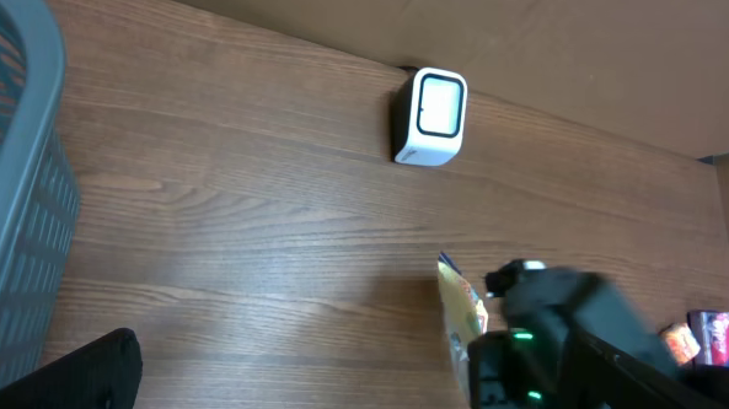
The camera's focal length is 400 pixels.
How far away from the fingertips is the basket at pixel (11, 179)? Use a full sentence.

The distance from the fingertips to the basket at pixel (11, 179) is 196 mm.

